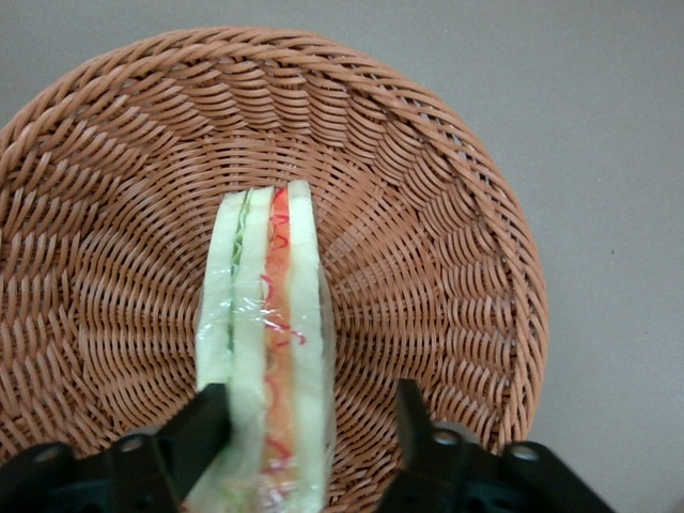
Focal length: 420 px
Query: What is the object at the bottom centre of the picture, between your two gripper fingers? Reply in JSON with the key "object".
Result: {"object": "sandwich in clear plastic wrap"}
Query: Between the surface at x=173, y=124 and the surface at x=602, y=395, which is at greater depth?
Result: Of the pair the surface at x=173, y=124 and the surface at x=602, y=395, the one farther out is the surface at x=602, y=395.
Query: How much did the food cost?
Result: I can't tell its price from the photo.
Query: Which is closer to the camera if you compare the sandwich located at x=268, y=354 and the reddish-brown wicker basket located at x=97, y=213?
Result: Measured from the camera, the closer of the sandwich located at x=268, y=354 and the reddish-brown wicker basket located at x=97, y=213 is the sandwich.
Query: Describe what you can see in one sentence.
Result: A wrapped sandwich with green and red fillings lies in a round woven wicker basket on a grey surface, with two black gripper fingers at the bottom of the view.
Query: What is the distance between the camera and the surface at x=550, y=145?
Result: The surface at x=550, y=145 has a depth from the camera of 24.5 cm.
